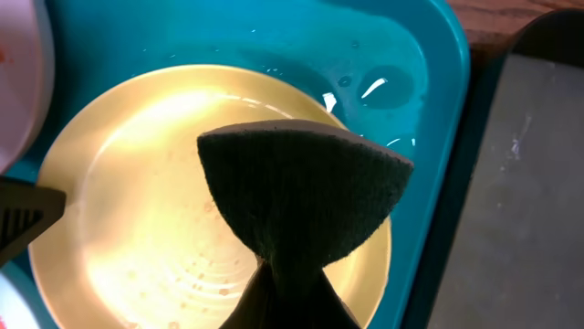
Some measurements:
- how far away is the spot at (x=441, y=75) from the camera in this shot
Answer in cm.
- 15 cm
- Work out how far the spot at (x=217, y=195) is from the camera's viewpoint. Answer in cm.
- 8 cm
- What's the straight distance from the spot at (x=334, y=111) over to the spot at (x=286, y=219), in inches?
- 4 in
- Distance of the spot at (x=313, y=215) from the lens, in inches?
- 3 in
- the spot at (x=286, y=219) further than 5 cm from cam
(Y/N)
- Y
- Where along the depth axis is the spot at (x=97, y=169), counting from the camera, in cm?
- 16 cm
